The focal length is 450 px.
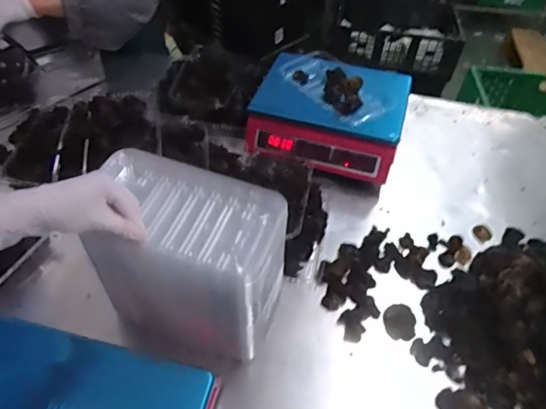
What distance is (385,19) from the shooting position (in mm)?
2446

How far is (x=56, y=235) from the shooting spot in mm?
794

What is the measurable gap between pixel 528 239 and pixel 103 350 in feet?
2.387

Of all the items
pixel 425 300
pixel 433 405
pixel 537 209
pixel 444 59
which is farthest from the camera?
pixel 444 59

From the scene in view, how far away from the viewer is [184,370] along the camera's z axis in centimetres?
54.3

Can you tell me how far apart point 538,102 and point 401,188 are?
0.920 metres

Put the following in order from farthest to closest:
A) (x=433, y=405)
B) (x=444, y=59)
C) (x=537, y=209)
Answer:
(x=444, y=59)
(x=537, y=209)
(x=433, y=405)

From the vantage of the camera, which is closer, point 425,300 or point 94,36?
point 425,300

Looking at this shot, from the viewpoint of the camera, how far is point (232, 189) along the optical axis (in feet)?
1.879

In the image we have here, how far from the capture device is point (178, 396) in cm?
52.5

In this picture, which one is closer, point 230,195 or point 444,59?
point 230,195

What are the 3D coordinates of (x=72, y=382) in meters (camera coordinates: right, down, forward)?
(-0.239, 0.211, 0.539)

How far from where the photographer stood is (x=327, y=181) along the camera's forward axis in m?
0.877

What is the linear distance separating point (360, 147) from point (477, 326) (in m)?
0.377

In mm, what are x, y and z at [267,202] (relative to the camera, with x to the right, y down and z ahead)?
(-7, -2, 556)

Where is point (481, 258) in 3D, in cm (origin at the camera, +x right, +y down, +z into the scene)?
(35.6, 9.1, 77.1)

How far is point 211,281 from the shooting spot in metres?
0.517

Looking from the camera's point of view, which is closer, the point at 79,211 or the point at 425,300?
the point at 79,211

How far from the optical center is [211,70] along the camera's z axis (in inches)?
39.61

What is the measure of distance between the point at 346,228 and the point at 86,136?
488mm

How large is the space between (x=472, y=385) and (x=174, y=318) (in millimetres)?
429

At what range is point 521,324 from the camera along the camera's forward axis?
64.2 cm

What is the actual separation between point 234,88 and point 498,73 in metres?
0.939
